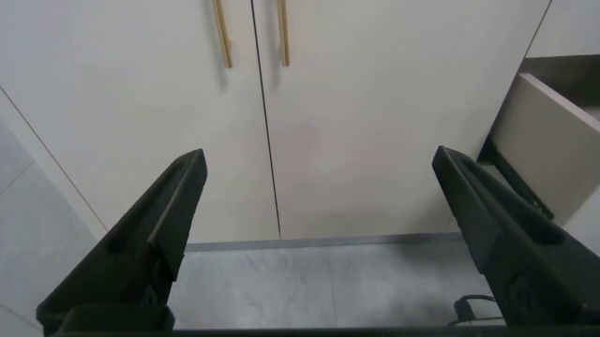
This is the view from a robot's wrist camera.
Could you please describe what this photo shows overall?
The photo shows two tall, pale doors side by side, each with a slim golden-brown handle. A drawer or similar compartment appears to be open at the right, and grey flooring runs along the bottom. Two dark gripper fingers reach in from the lower left and lower right.
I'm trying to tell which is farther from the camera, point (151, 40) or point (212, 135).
point (212, 135)
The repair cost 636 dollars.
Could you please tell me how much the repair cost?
The repair cost 636 dollars.
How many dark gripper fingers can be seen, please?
Two gripper fingers
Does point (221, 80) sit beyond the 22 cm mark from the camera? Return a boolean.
True
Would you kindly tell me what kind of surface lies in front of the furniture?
There is a grey floor that looks tiled.
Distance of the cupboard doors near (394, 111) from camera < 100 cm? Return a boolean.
True
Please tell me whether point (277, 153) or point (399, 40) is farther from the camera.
point (277, 153)
